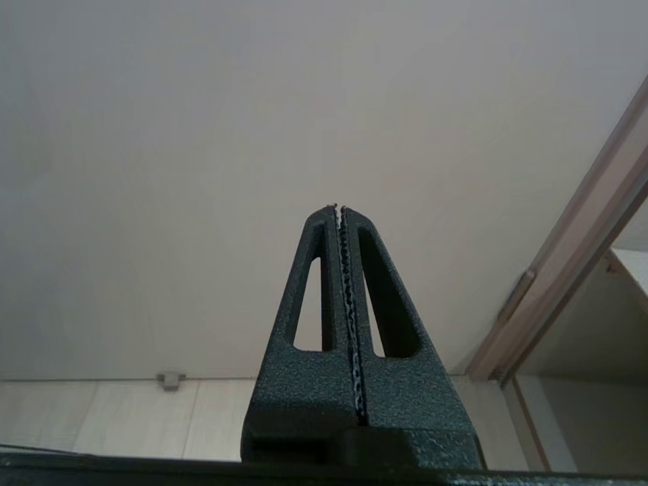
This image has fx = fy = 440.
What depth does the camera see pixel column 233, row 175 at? 0.539 metres
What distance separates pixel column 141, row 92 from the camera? 0.460 metres
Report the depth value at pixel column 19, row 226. 0.557 metres
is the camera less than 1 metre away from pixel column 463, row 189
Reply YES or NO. YES
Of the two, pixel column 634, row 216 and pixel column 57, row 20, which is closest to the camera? pixel column 57, row 20
